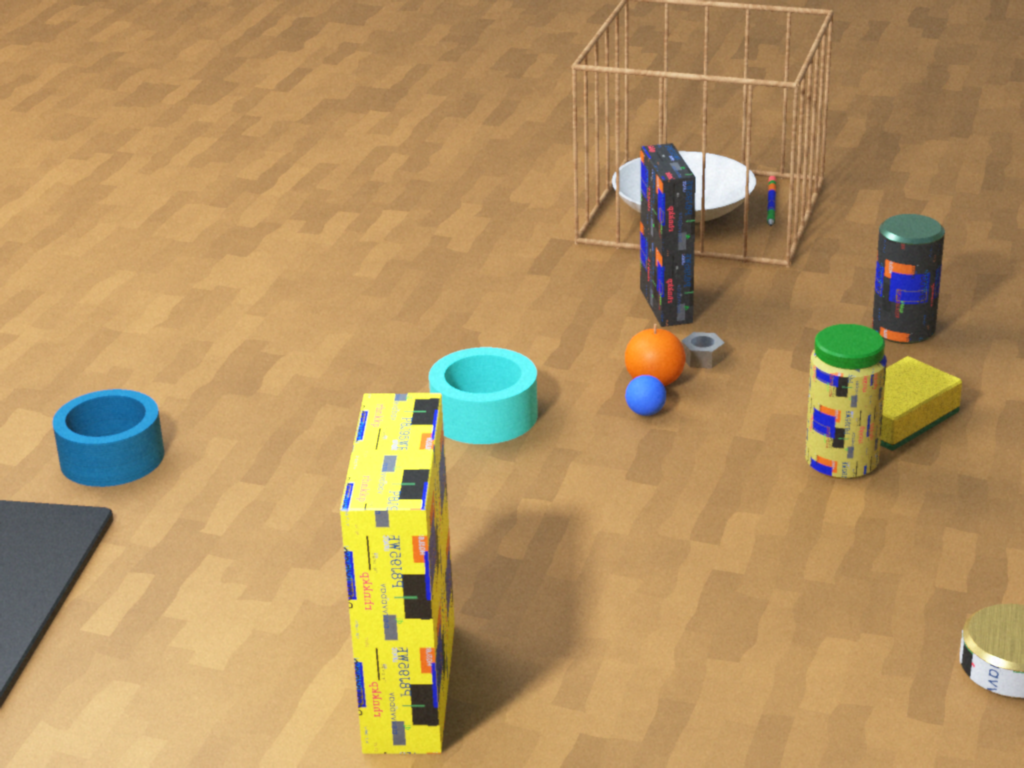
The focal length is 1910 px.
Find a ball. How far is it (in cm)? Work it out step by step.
Pixel: (645, 395)
Opposite edges: (646, 375), (646, 415)
Size in the image = 415 - 375 = 40 px
True size ≈ 3.9 cm
Distance = focal length × true size / size in the image = 1910 × 3.9 / 40 = 186.2 cm
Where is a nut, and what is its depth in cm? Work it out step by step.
Pixel: (703, 350)
Opposite edges: (684, 349), (723, 351)
Size in the image = √((723 - 684)² + (351 - 349)²) = 39 px
True size ≈ 4.1 cm
Distance = focal length × true size / size in the image = 1910 × 4.1 / 39 = 200.8 cm
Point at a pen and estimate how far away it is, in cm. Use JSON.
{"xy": [771, 201], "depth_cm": 227.8}
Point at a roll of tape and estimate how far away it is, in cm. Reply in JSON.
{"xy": [485, 394], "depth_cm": 183.2}
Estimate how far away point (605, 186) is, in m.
2.351
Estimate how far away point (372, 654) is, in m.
1.416
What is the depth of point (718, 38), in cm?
278.5
